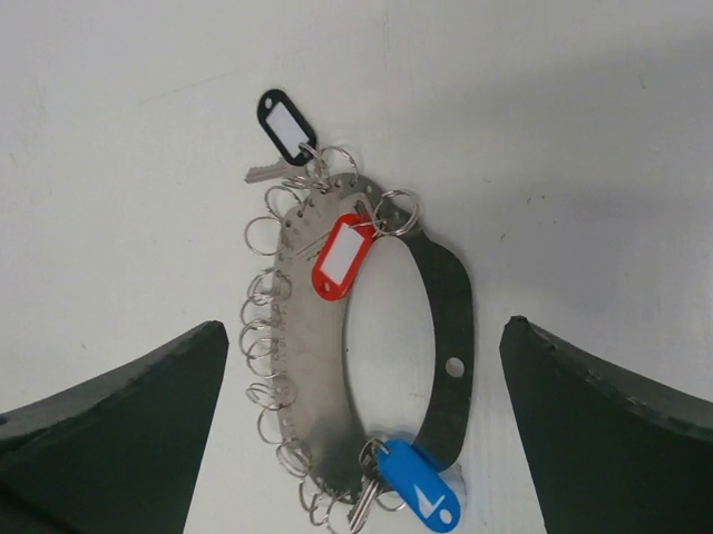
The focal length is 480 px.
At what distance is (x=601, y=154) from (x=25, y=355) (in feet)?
1.65

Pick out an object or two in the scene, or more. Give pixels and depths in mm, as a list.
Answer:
- bright blue key (420, 501): 223 mm
- red key (340, 257): 245 mm
- dark key (285, 120): 258 mm

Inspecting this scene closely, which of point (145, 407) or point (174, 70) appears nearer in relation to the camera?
point (145, 407)

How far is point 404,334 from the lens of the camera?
23.4cm

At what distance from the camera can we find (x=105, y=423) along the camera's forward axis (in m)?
0.08

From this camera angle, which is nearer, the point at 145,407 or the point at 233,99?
the point at 145,407

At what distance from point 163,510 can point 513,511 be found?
168 mm

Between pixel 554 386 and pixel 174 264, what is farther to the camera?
pixel 174 264

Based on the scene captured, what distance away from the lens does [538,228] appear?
0.20m

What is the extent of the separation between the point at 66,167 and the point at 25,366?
0.675 ft

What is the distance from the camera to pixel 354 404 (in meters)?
0.25

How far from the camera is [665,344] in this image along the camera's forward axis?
0.17m

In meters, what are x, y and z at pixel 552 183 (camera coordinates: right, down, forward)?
(0.079, -0.034, 0.191)

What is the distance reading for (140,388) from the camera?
9.4 centimetres

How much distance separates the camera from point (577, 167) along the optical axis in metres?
0.18

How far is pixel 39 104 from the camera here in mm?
389

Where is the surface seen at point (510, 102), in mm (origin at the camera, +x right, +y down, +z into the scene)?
(64, -68, 197)

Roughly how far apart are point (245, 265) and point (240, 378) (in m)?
0.07
